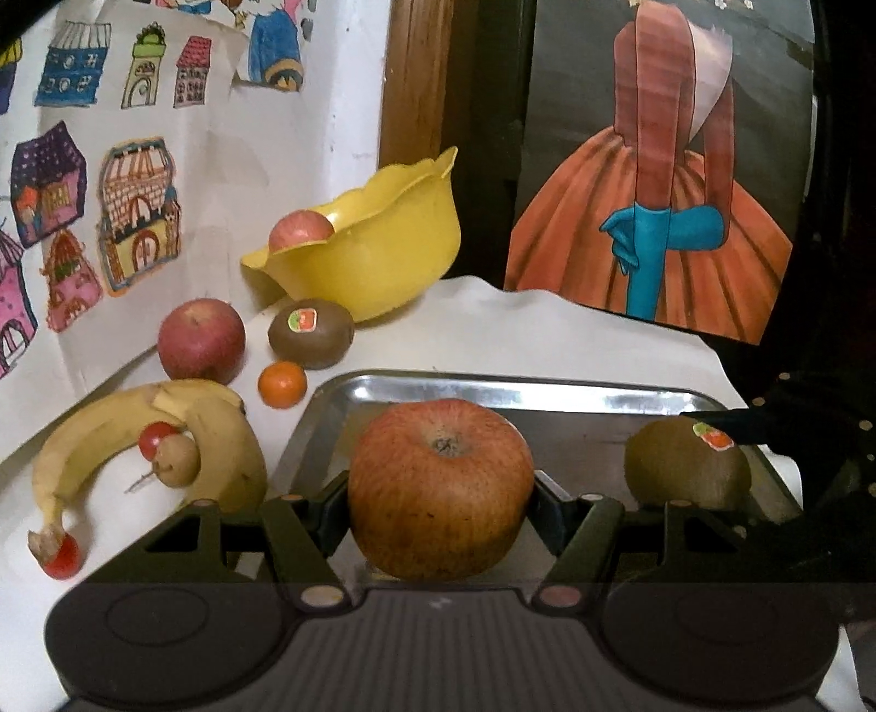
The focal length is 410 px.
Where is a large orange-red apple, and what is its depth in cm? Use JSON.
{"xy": [442, 475], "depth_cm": 11.4}
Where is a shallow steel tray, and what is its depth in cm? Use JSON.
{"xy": [576, 426], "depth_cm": 26.1}
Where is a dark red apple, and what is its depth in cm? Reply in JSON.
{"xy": [202, 337], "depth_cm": 23.9}
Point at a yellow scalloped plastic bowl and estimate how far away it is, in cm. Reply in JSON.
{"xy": [393, 243], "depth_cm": 29.1}
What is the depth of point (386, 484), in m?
0.12
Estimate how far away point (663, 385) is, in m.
0.33
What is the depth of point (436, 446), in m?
0.12
